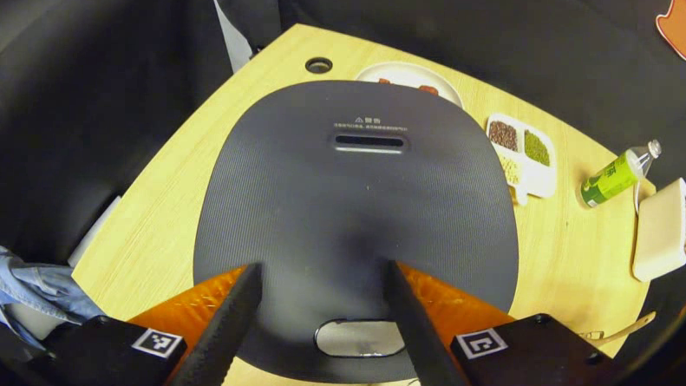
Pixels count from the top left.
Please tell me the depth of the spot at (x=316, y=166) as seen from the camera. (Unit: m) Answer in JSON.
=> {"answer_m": 0.172}
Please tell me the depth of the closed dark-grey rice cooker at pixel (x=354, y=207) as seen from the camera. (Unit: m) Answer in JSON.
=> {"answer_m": 0.164}
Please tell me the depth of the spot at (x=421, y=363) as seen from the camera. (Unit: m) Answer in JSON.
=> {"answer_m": 0.086}
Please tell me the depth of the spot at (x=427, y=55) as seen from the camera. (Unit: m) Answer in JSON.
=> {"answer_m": 0.546}
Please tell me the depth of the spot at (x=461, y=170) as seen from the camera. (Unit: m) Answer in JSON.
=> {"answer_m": 0.176}
